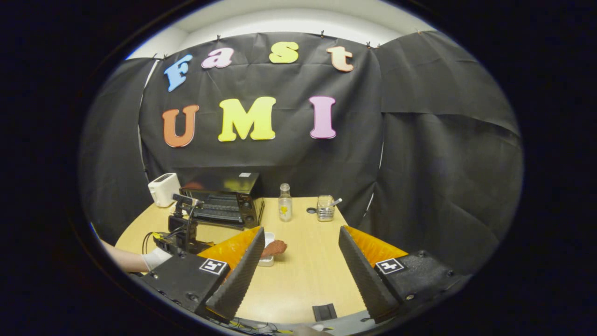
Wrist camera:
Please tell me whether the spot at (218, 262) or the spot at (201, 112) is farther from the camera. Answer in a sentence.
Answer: Looking at the spot at (218, 262) and the spot at (201, 112), the one further back is the spot at (201, 112).
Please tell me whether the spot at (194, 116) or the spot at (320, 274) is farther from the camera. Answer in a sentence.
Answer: Looking at the spot at (194, 116) and the spot at (320, 274), the one further back is the spot at (194, 116).
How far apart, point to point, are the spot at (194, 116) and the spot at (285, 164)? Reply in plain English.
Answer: Straight-line distance, the spot at (194, 116) to the spot at (285, 164): 28.1 inches.
